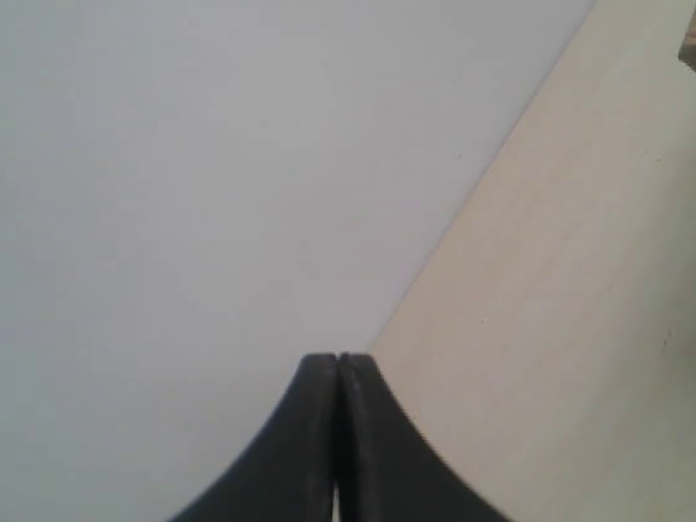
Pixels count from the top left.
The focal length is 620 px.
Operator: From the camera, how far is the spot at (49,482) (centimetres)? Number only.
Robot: 78.3
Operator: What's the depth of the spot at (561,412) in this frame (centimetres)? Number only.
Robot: 40.5
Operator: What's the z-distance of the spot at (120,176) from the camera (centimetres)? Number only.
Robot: 62.6
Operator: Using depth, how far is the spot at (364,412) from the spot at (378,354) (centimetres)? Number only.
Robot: 65.0
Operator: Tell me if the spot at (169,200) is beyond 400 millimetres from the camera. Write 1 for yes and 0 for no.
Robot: 1
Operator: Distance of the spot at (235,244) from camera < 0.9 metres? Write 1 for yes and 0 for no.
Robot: 1
